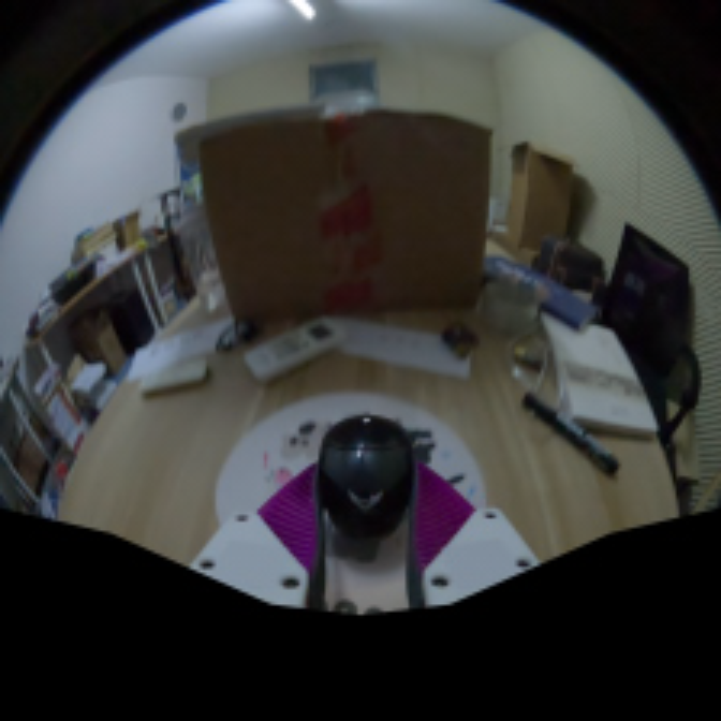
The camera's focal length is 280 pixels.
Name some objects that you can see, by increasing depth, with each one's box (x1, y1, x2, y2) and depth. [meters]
1. black marker pen: [521, 393, 618, 476]; 0.256 m
2. round white mat: [216, 393, 486, 521]; 0.260 m
3. cardboard box: [196, 113, 489, 322]; 0.347 m
4. small brown object: [441, 322, 476, 357]; 0.366 m
5. white remote control: [245, 319, 344, 383]; 0.370 m
6. white paper sheet: [341, 319, 470, 380]; 0.396 m
7. white paper sheet: [129, 319, 232, 380]; 0.424 m
8. cardboard box: [509, 142, 573, 251]; 1.297 m

